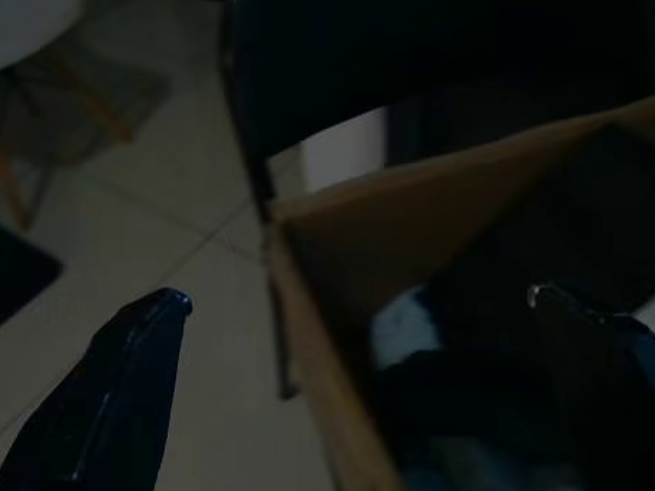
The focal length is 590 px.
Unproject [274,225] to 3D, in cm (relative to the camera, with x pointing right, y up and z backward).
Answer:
(-3.7, 1.4, -40.9)

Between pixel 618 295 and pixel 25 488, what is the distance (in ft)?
1.35

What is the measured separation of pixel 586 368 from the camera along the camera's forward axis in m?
0.09

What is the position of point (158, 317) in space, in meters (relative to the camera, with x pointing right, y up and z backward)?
(-0.027, -0.012, -0.094)

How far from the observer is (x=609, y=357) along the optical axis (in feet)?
0.28

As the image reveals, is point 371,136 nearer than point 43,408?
No

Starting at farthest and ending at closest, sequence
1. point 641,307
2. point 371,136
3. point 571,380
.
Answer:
point 371,136, point 641,307, point 571,380

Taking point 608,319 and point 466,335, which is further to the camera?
point 466,335

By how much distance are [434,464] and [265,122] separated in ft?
0.98

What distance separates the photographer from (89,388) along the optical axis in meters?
0.08

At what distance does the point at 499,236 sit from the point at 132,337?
426 millimetres

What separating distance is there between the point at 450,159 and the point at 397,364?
0.535ft

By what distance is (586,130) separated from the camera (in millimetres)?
468

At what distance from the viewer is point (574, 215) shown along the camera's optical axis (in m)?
0.44

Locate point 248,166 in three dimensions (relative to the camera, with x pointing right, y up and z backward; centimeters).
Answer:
(-6.7, 6.7, -49.2)

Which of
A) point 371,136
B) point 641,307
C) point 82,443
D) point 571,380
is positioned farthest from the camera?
point 371,136

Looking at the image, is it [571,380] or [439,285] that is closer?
[571,380]

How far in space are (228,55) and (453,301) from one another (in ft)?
0.89

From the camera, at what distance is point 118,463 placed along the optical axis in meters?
0.07

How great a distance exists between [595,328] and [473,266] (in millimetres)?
402

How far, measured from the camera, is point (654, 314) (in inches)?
15.10

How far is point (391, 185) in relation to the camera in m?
0.43

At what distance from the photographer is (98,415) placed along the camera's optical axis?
0.07 m
